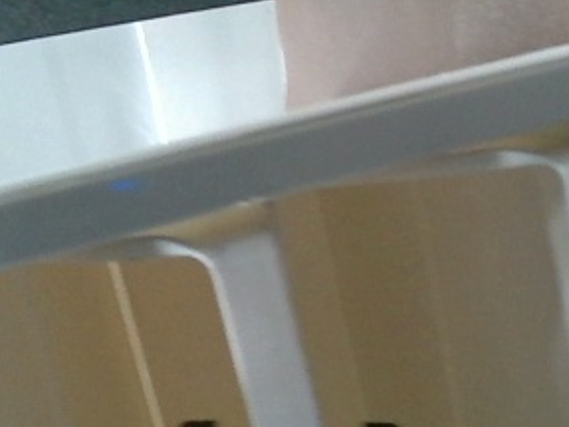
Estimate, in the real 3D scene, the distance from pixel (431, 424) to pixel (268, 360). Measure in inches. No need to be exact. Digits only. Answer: 3
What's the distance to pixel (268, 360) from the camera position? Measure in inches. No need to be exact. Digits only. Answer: 5
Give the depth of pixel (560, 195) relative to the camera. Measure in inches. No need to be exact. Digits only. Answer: 6
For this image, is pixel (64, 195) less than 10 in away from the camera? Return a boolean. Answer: True
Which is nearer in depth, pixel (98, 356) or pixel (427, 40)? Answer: pixel (98, 356)
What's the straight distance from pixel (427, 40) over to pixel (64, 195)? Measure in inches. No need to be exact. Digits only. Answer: 8
